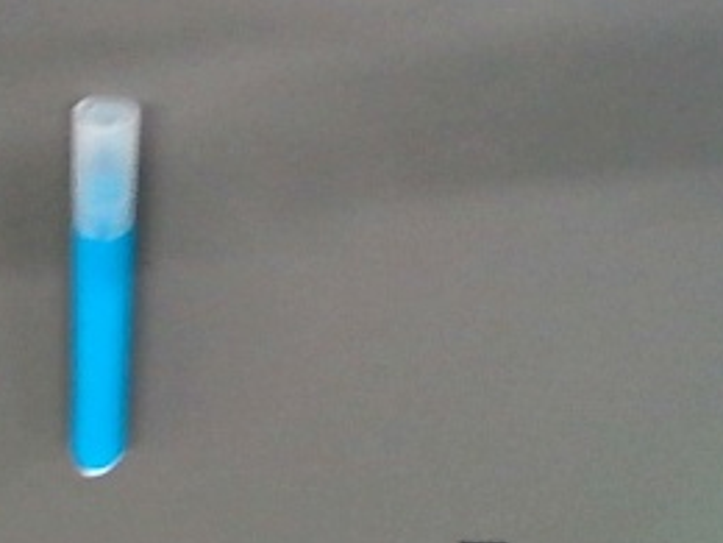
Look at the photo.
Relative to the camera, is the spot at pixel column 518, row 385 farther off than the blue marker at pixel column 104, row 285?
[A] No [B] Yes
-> B
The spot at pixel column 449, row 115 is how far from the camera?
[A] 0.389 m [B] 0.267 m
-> B
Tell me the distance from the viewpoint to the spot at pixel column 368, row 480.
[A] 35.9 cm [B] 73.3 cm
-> A
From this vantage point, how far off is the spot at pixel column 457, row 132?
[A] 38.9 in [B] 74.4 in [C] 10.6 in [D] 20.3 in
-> C
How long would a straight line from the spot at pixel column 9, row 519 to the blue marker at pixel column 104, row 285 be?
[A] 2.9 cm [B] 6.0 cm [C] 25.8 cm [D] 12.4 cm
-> D
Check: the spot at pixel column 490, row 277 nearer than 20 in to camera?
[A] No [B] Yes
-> B
